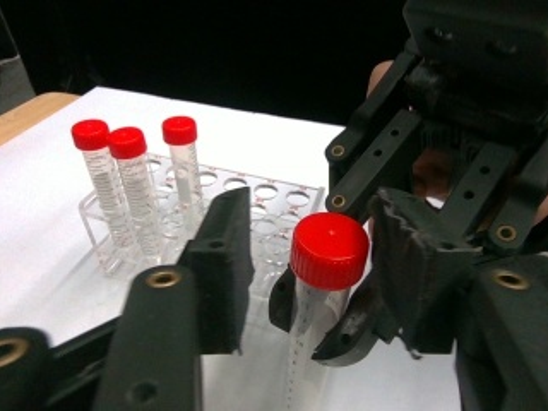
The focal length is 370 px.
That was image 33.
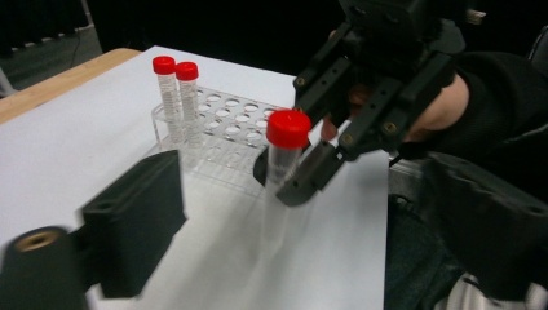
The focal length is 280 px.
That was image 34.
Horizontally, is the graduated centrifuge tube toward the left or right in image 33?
Left.
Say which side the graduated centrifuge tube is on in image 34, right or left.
Left.
